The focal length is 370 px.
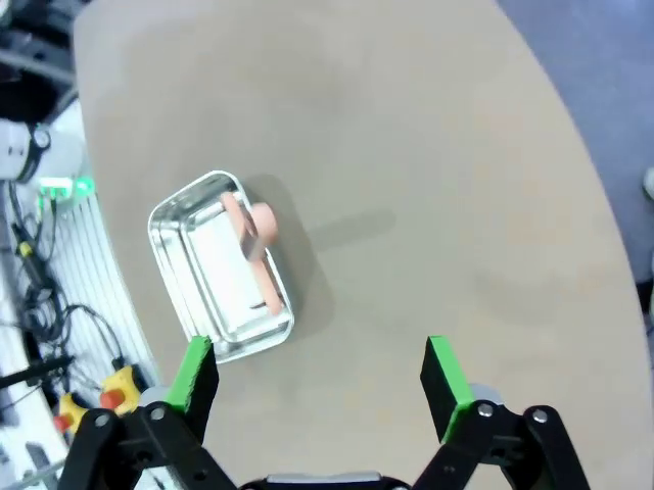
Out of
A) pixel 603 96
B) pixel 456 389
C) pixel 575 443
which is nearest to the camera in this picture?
pixel 456 389

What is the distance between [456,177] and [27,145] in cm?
72.0

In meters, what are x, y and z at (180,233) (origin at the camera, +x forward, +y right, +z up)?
(0.425, -0.179, 0.022)

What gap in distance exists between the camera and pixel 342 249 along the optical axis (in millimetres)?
392

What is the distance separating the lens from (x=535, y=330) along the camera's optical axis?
1.132 ft

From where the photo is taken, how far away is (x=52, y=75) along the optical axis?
1.409 metres

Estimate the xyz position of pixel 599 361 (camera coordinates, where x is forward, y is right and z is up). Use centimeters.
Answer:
(32.6, 30.7, -12.5)

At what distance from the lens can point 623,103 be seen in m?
1.001

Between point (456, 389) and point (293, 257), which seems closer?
point (456, 389)

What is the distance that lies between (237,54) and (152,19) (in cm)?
19.5

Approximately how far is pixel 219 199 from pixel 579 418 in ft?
1.641

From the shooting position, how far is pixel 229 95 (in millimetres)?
420

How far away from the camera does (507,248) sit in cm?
35.1

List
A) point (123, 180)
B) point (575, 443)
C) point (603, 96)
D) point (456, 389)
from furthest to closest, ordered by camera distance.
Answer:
point (603, 96) > point (123, 180) > point (575, 443) > point (456, 389)

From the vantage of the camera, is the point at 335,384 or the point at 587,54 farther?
the point at 587,54

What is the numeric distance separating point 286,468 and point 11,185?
37.84 inches

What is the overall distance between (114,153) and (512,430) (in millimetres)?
557

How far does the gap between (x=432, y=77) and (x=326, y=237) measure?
21.3 centimetres

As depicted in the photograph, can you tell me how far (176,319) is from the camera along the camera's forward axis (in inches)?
17.45

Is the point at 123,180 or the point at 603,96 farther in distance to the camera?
the point at 603,96

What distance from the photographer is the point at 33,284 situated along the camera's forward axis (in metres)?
0.645

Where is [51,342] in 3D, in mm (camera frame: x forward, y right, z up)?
(690, -658, -218)

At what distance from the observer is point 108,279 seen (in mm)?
648
